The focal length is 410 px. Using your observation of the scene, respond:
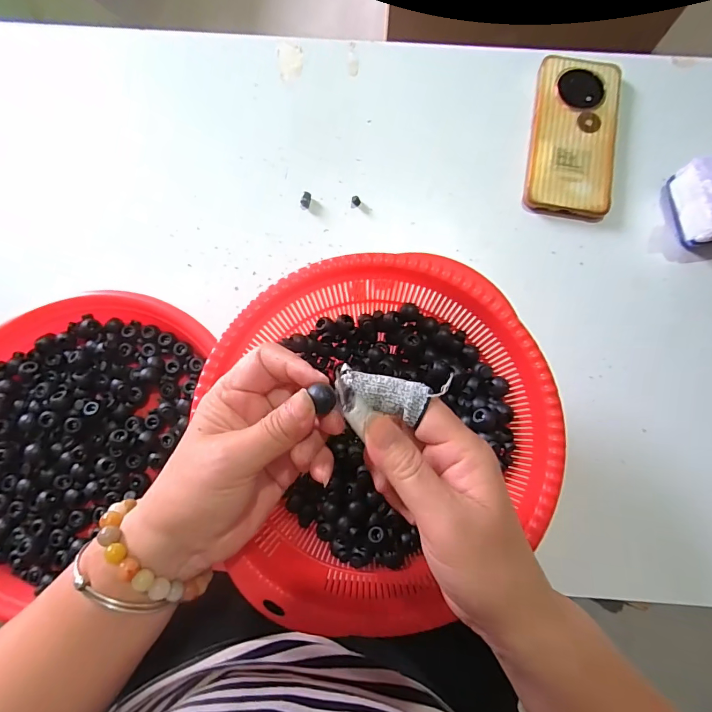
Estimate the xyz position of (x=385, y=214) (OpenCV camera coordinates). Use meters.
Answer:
(0.028, -0.133, 0.387)

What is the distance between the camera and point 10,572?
320 mm

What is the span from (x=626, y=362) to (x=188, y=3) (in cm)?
140.4

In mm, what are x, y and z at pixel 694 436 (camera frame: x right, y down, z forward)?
(334, 80, 405)

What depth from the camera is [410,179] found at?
1.294 ft

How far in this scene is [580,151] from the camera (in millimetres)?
383

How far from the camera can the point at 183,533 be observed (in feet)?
0.66

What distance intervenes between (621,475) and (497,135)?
39.5cm

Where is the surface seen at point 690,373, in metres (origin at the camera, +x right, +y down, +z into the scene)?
(0.338, 0.018, 0.414)

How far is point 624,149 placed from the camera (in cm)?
39.1

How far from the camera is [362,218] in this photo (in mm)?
385

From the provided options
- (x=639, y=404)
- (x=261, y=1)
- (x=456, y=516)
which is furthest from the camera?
(x=261, y=1)

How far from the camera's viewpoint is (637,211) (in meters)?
0.39

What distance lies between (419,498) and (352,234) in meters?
0.27

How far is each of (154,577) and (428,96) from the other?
458mm

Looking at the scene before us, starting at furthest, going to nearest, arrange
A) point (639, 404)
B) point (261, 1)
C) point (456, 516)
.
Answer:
point (261, 1), point (639, 404), point (456, 516)

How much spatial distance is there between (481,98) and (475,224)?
13.3cm

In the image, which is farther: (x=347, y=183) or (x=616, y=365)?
(x=616, y=365)

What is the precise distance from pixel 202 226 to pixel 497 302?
10.80 inches

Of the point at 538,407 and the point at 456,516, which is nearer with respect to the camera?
the point at 456,516

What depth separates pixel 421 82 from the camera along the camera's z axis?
410 millimetres

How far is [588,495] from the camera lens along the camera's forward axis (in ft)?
1.67
